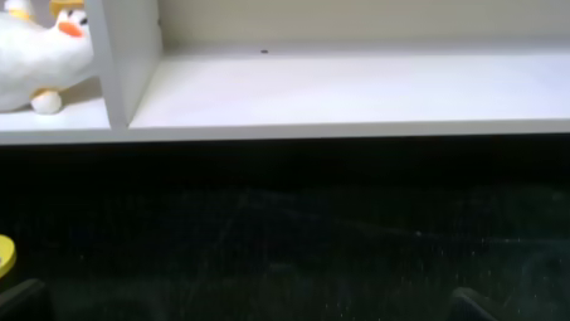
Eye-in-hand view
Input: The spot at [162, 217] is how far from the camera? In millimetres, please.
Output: 344 mm.
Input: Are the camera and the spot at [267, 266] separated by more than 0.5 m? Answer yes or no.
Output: No.
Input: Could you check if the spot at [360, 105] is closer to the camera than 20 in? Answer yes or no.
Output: Yes.
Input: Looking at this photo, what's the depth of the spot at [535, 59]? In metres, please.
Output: 0.433 m.
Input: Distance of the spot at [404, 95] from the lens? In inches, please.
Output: 14.1 in.
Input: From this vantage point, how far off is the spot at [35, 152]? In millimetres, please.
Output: 420 mm.
